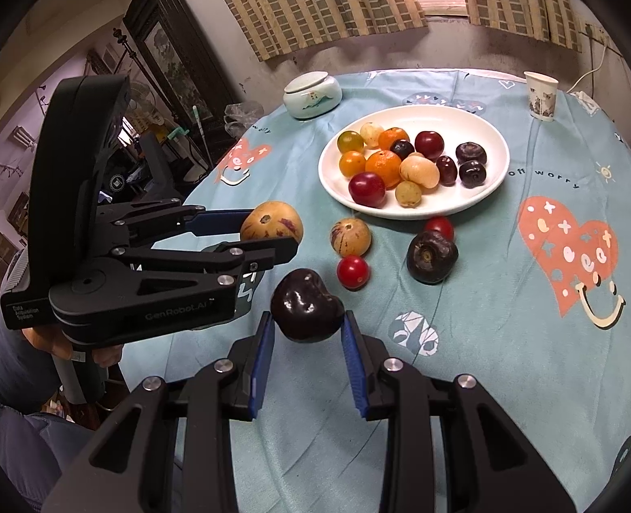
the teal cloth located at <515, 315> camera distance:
15.8 cm
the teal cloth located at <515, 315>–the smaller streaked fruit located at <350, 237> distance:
17.2 cm
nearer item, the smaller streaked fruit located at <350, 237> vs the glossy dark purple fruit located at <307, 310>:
The glossy dark purple fruit
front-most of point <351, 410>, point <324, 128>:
Point <351, 410>
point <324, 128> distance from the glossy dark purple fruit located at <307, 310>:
41.9 cm
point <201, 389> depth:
6.4 cm
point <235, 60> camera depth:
114.3 cm
